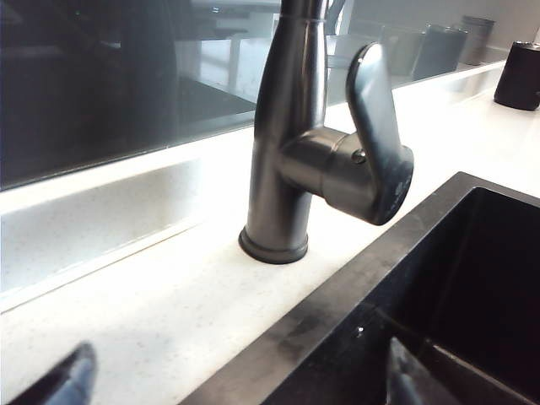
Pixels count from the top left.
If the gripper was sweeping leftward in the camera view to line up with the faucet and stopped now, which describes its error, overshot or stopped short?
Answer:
overshot
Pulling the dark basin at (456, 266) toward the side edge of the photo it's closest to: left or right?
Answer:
right
